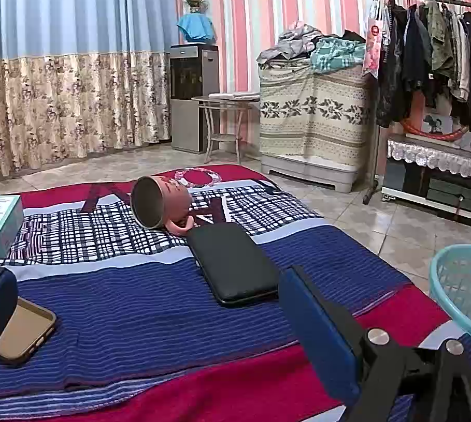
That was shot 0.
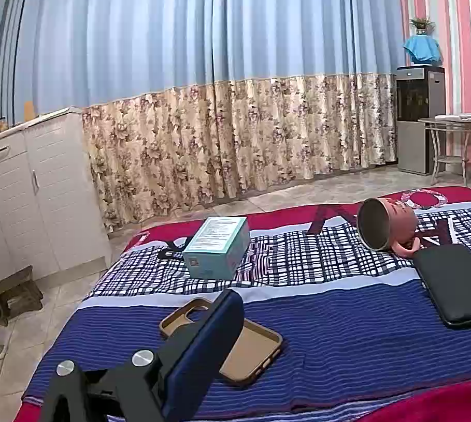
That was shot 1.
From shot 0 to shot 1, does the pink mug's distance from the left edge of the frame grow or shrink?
grow
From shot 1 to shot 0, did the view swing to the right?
yes
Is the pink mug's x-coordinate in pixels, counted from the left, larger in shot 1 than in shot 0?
yes
